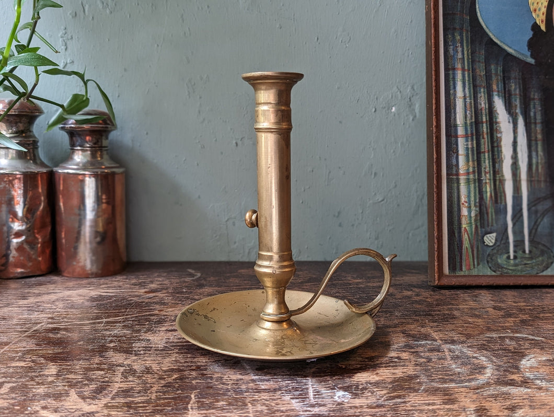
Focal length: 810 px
- Find the true width of the copper canister at (90, 203). Measure in meters. Return JSON.
- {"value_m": 0.058}
- Find the true width of the curved brass handle at (356, 307). Measure in meters. Return JSON.
- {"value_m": 0.046}
- Find the true width of the brass candlestick at (276, 263). Measure in meters. Return JSON.
- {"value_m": 0.147}
